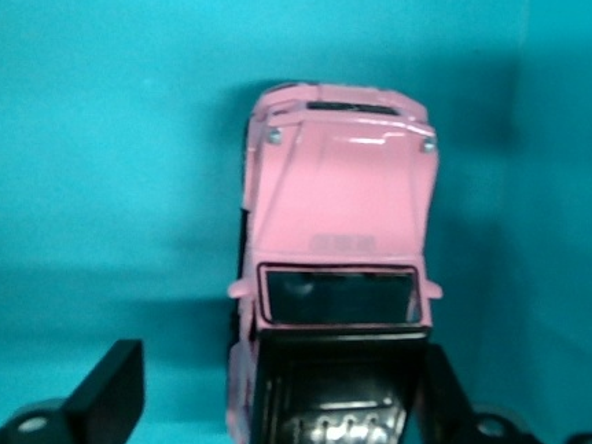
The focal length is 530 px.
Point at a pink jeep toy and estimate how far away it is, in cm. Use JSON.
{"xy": [334, 292], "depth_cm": 13.0}
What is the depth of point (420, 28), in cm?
16.6
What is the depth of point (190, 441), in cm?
21.1
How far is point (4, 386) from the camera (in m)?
0.18
